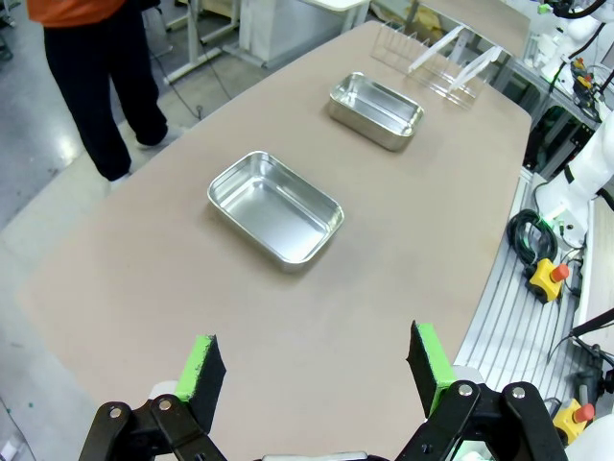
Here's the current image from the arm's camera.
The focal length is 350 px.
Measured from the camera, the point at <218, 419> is 39.0 cm away.
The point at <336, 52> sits 80.9 cm from the camera.
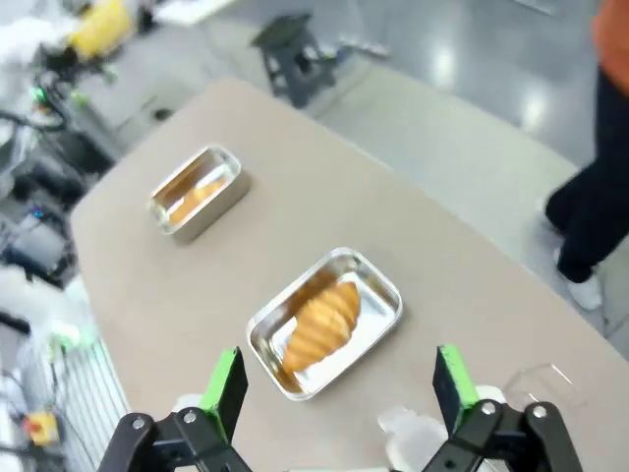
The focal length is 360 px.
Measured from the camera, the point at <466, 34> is 183.5 cm away.
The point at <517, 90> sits 149.6 cm from the camera.
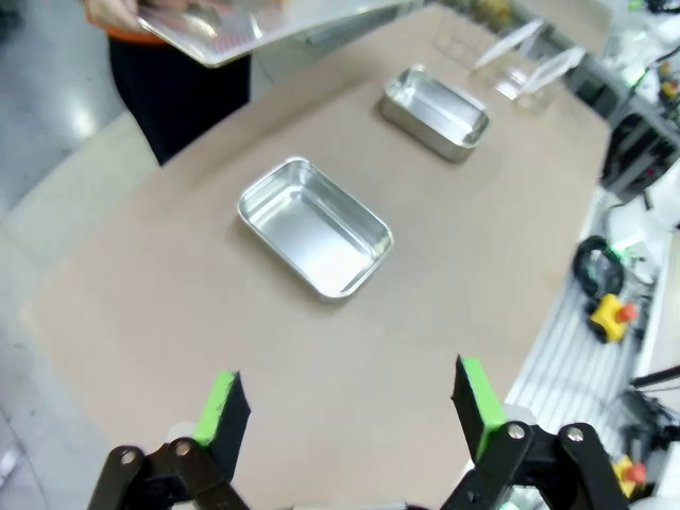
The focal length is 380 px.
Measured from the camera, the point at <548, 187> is 66.0 cm away.
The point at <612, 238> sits 78.8 cm from the camera.
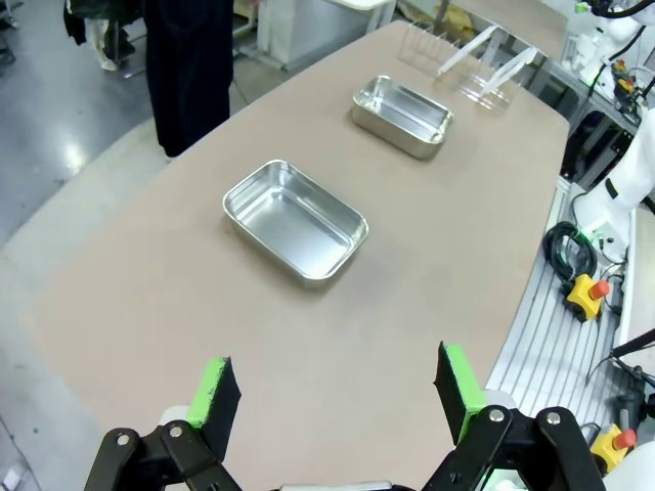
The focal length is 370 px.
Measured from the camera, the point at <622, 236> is 75.7 cm away.
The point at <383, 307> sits 50.8 cm from the camera.
